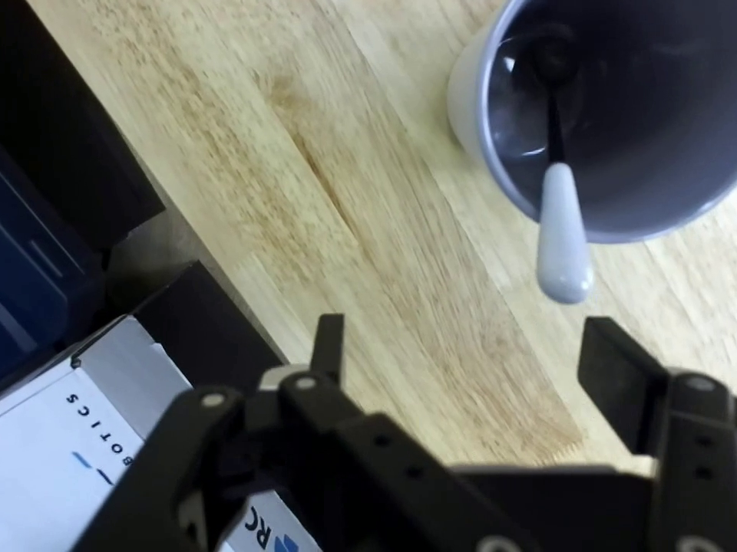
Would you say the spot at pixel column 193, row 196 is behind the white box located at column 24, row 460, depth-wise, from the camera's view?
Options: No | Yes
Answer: No
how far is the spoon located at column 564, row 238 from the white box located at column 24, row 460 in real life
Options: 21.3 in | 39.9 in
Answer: 21.3 in
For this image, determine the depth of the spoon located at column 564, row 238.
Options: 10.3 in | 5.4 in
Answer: 5.4 in
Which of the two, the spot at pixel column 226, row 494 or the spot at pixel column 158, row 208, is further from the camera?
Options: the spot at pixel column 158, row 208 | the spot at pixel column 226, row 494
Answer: the spot at pixel column 158, row 208
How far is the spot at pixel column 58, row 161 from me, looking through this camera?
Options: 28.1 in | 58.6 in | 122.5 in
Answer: 28.1 in
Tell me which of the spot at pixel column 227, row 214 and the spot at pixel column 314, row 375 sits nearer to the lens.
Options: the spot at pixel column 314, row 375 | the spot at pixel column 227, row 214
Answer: the spot at pixel column 314, row 375
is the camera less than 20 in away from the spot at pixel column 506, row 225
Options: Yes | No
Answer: Yes
